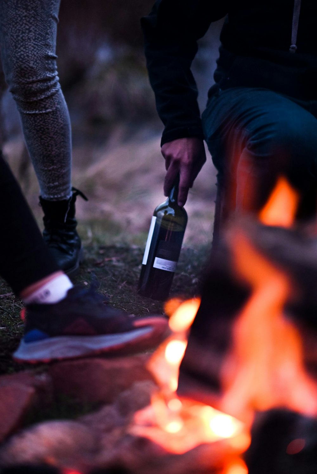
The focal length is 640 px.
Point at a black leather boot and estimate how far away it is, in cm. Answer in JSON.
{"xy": [63, 231], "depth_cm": 163.2}
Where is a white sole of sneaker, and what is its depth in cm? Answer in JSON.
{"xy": [95, 343], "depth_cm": 106.0}
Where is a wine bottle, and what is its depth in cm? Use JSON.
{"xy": [163, 248], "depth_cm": 145.2}
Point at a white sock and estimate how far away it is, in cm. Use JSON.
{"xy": [50, 291], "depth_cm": 107.0}
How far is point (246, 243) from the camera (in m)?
1.004
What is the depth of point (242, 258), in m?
1.001
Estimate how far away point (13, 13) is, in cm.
139.6
